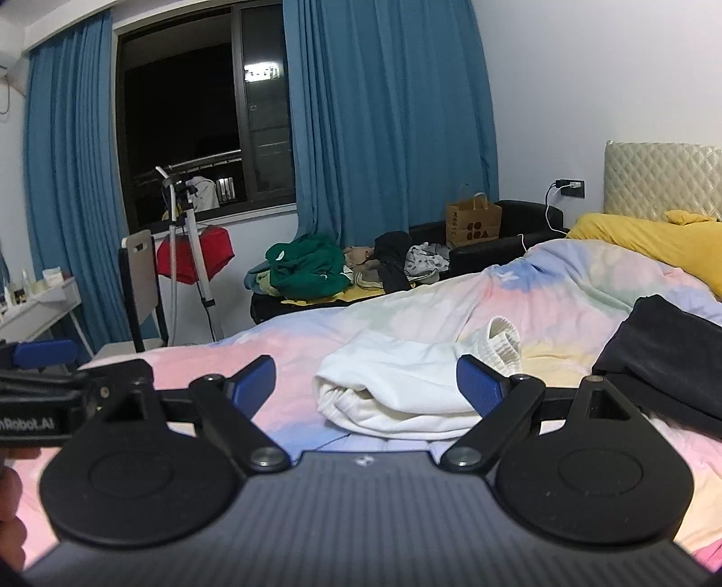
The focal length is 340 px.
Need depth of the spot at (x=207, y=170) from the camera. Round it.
About 2.0 m from the camera.
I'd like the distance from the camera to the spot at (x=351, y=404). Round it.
Depth: 0.5 m.
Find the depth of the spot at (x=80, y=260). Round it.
1.6 m.
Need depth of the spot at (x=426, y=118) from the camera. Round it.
1.9 m, roughly.
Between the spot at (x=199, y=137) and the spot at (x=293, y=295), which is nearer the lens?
The spot at (x=293, y=295) is closest.
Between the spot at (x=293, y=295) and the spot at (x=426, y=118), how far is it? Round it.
They're about 1.3 m apart.
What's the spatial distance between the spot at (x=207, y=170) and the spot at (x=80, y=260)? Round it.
They're about 1.1 m apart.
